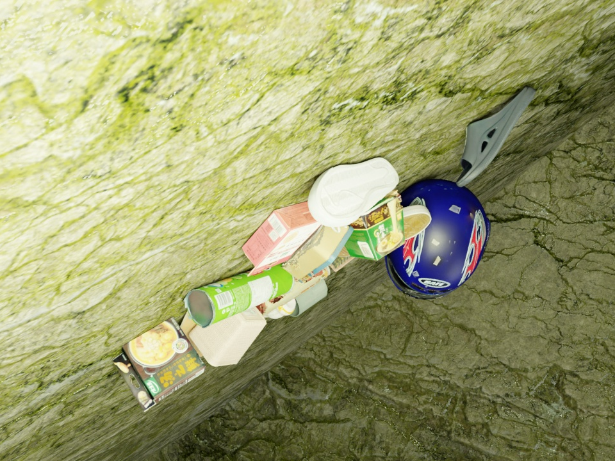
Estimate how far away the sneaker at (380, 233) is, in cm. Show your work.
Opposite edges: (344, 255), (421, 205)
True size across the line of sight ≈ 20.4 cm
Size in the image = sqrt((421 - 344)^2 + (255 - 205)^2) = 92 px
Focal length ≈ 590 px
Distance = focal length * true size / size in the image = 590 * 20.4 / 92 = 130.8 cm
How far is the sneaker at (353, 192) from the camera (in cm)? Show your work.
Opposite edges: (311, 215), (391, 164)
True size across the line of sight ≈ 15.4 cm
Size in the image = sqrt((391 - 311)^2 + (215 - 164)^2) = 95 px
Distance = focal length * true size / size in the image = 590 * 15.4 / 95 = 95.6 cm
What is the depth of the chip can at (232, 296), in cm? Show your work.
Opposite edges: (187, 312), (287, 271)
True size across the line of sight ≈ 19.9 cm
Size in the image = sqrt((287 - 187)^2 + (312 - 271)^2) = 108 px
Distance = focal length * true size / size in the image = 590 * 19.9 / 108 = 108.7 cm
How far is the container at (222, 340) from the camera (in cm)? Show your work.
Opposite edges: (195, 346), (266, 323)
True size across the line of sight ≈ 14.6 cm
Size in the image = sqrt((266 - 195)^2 + (346 - 323)^2) = 75 px
Distance = focal length * true size / size in the image = 590 * 14.6 / 75 = 114.9 cm
